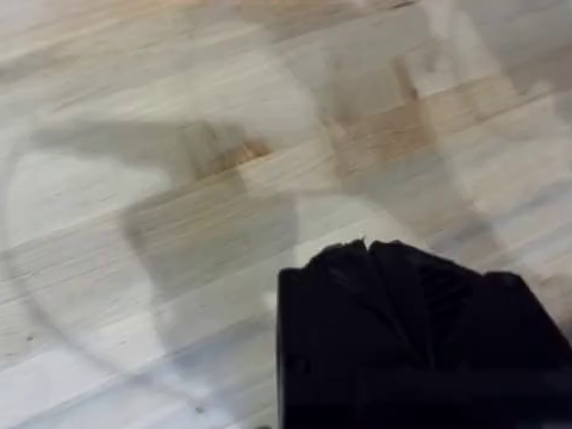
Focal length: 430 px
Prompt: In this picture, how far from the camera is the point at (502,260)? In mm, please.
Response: The depth is 492 millimetres.

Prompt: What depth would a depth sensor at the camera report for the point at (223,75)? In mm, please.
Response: The camera is 383 millimetres from the point at (223,75).

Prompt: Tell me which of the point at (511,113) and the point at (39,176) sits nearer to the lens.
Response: That's the point at (39,176).

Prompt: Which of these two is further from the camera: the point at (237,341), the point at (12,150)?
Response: I'd go with the point at (237,341).

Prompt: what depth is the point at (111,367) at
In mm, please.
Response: 376 millimetres or so.

